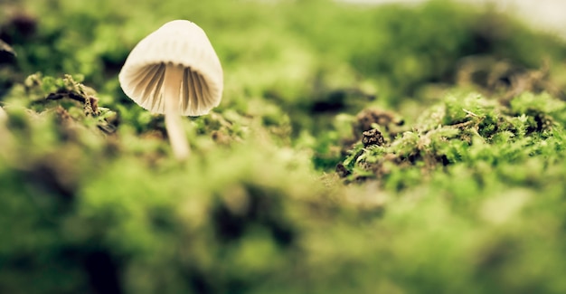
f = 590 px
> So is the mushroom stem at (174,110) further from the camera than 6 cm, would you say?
Yep.
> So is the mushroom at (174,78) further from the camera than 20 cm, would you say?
Nope.
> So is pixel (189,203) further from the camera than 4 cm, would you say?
Yep.
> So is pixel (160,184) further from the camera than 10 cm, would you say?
Nope.
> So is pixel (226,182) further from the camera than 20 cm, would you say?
Nope.
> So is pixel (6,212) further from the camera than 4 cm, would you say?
Yep.
